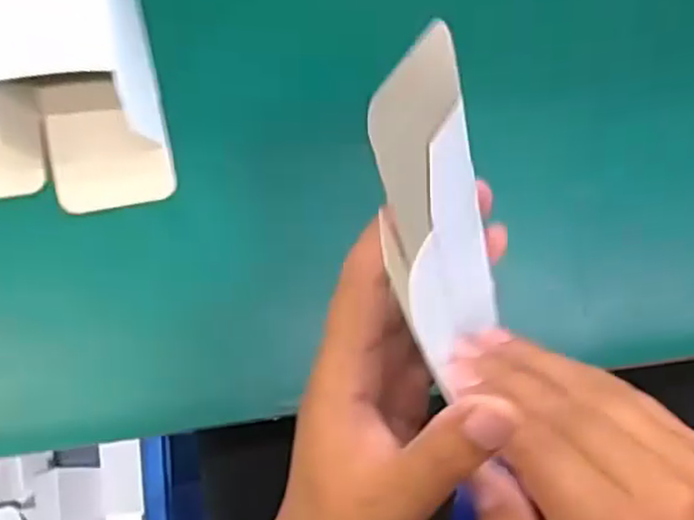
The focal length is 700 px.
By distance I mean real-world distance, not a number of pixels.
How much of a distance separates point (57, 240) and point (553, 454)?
311 mm

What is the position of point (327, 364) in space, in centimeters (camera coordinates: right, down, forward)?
(-0.6, 3.9, 25.4)

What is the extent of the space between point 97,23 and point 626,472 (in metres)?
0.340

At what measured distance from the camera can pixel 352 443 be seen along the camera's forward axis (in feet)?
0.803

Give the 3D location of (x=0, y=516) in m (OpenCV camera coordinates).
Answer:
(-0.378, 0.287, 0.780)

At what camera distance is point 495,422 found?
206mm

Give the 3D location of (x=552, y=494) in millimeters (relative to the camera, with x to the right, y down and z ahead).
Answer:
(70, 79, 221)

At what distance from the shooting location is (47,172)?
42.3cm

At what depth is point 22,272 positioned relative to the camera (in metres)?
0.417

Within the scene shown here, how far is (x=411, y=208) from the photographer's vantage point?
236 mm

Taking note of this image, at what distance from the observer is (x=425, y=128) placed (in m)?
0.239

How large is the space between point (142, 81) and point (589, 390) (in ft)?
0.966

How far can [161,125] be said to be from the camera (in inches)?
16.67

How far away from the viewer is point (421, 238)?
0.798 feet

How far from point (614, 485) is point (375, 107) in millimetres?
142

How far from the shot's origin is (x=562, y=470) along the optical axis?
0.222m
